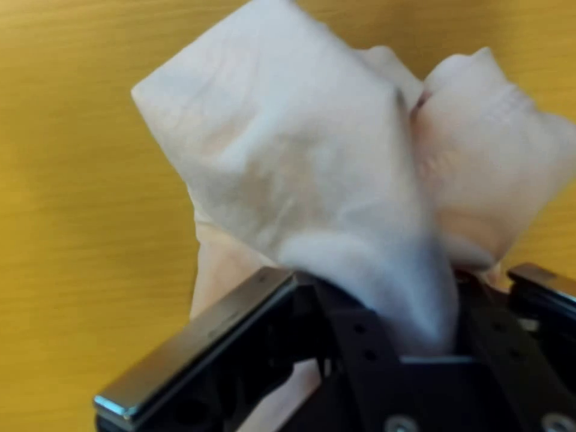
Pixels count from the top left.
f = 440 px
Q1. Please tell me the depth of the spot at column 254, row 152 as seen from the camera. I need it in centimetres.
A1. Around 14 cm

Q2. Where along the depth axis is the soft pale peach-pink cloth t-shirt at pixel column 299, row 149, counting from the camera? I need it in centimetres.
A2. Around 13 cm

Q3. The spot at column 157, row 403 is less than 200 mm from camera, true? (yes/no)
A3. Yes

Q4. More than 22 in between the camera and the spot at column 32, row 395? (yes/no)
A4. No

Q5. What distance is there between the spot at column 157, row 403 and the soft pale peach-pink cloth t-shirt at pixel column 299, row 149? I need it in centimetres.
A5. Around 8 cm

